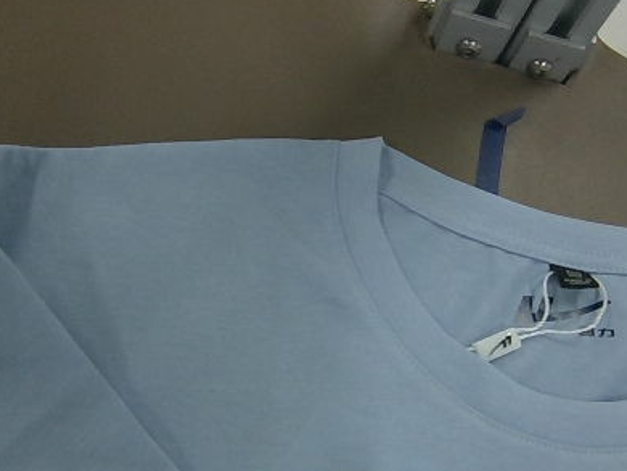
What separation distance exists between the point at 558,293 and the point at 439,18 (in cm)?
12.6

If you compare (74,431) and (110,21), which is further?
(110,21)

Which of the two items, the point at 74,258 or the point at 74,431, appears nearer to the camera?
the point at 74,431

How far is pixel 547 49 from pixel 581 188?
6.0cm

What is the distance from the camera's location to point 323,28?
32.9 cm

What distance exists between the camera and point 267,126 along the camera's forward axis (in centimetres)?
29.7

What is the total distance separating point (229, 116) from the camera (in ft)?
0.969

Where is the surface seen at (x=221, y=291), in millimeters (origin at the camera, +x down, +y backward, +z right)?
(19, -257, -32)

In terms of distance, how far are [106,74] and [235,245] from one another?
0.087 m

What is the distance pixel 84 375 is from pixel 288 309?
0.070 m

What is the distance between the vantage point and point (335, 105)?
30.9 cm

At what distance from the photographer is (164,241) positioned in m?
0.263

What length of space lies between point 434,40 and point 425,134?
47 millimetres

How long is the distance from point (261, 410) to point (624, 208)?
0.584ft

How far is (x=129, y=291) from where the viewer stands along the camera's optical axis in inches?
9.86

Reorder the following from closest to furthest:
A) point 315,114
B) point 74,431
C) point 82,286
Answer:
point 74,431
point 82,286
point 315,114

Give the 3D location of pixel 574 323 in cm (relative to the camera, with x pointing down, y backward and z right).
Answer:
(3.3, -27.9, 9.9)

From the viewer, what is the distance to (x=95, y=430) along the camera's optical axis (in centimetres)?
22.6

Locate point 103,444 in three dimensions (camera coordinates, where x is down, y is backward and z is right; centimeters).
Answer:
(6.3, -22.4, -6.4)

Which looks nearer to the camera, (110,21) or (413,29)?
(110,21)

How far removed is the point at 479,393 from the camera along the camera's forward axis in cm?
25.7

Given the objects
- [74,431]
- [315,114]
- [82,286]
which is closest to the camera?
[74,431]

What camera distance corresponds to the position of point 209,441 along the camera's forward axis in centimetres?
23.0
